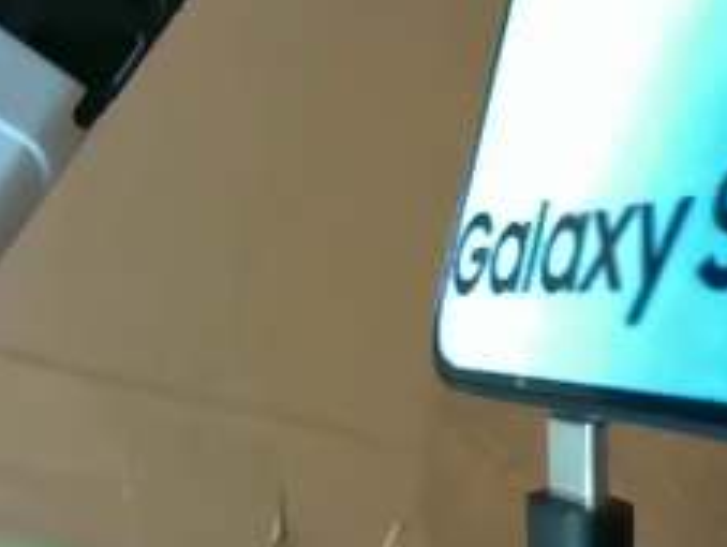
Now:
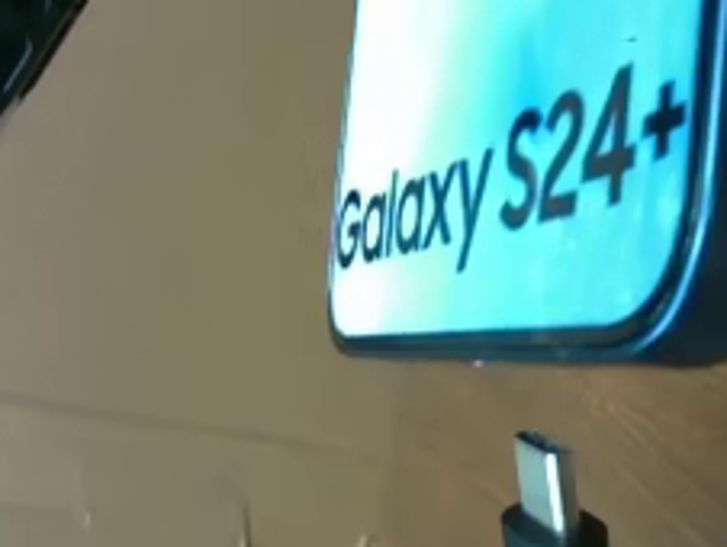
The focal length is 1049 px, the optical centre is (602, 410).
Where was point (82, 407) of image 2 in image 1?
[131, 379]
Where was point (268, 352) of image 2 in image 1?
[316, 337]
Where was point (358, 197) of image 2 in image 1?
[489, 222]
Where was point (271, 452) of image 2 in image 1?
[312, 435]
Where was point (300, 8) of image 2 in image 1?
out of view
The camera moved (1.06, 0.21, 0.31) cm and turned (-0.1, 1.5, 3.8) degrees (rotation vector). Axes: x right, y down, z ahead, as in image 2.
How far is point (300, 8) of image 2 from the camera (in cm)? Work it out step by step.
In image 1: out of view, so can't triangulate
Depth ≈ 76.4 cm
